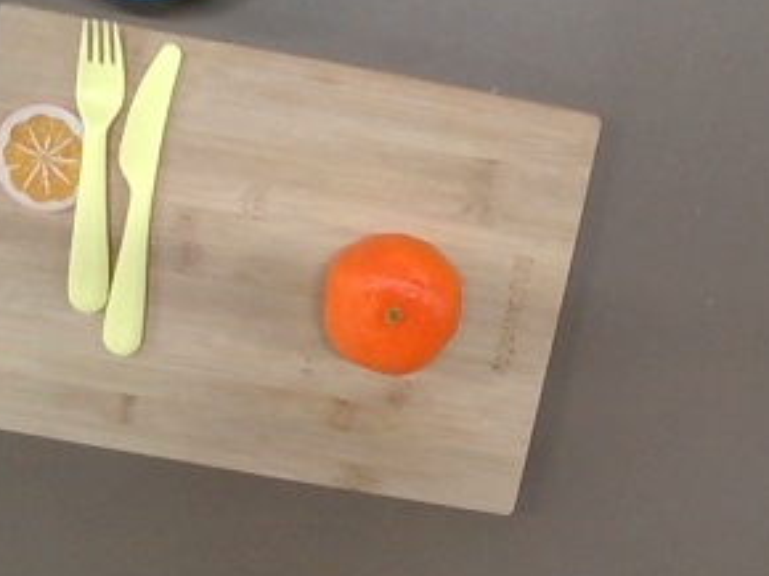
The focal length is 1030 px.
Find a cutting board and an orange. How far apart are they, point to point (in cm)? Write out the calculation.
Cutting board: at (295, 157), depth ≈ 56.6 cm
Orange: at (391, 285), depth ≈ 52.4 cm
Difference in the image plane ≈ 8.6 cm
Depth difference = 56.6 - 52.4 = 4.2 cm
Distance = √(difference in the image plane² + depth difference²) = √(8.6² + 4.2²) = 9.6 cm
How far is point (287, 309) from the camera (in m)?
0.583
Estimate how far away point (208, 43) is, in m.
0.553
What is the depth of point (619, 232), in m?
0.590
